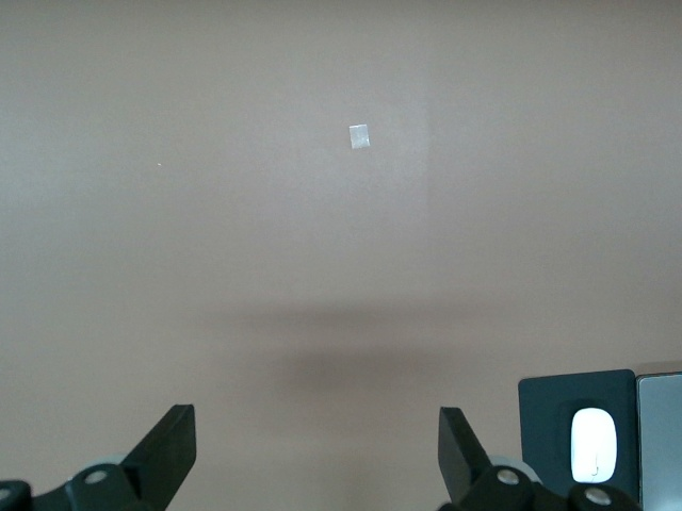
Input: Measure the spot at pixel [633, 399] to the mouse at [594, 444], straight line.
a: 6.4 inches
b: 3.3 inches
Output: b
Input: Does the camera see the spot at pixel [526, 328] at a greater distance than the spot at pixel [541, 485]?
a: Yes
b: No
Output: a
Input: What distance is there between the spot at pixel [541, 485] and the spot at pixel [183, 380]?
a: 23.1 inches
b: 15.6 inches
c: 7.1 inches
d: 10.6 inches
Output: a
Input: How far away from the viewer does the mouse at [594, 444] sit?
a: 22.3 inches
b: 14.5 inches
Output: a
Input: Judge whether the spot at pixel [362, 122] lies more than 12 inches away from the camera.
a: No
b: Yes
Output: b
